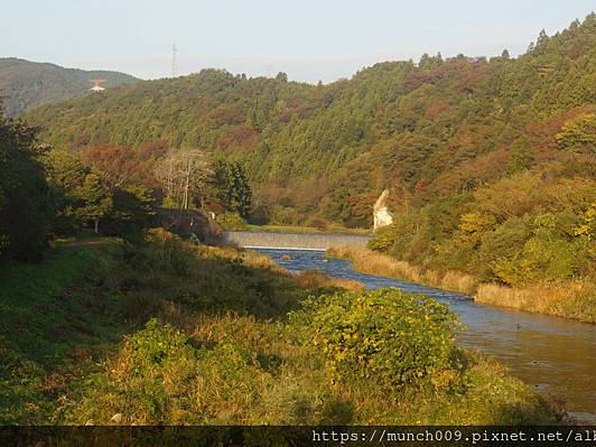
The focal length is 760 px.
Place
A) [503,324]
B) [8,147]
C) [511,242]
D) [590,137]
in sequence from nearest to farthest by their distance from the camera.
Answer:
[8,147]
[503,324]
[511,242]
[590,137]

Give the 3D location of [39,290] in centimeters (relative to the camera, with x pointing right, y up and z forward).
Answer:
(-741, -193, 2160)

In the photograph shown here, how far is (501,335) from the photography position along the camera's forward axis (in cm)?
2696

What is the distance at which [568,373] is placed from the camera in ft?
66.5

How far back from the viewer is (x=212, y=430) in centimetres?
1094

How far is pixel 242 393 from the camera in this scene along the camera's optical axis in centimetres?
1284

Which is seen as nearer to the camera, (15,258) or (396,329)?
(396,329)

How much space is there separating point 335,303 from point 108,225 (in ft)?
109

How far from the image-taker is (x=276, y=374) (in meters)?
14.8

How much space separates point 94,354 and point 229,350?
2763mm

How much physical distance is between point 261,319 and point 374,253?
1768 inches

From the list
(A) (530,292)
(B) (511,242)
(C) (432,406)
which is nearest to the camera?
(C) (432,406)

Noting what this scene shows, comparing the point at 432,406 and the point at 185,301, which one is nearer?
the point at 432,406

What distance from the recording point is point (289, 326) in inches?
816

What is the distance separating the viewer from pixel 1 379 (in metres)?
12.0

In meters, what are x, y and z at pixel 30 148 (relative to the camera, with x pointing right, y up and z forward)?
(-11.90, 3.34, 33.54)

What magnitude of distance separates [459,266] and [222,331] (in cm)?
3188

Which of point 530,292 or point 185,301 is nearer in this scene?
point 185,301

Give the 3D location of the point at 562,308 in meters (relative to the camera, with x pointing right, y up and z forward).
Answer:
(12.09, -3.89, 34.56)

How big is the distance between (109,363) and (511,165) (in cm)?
6226

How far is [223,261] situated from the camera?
42845 millimetres

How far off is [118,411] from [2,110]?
17.1 metres

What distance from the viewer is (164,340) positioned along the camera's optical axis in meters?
15.1
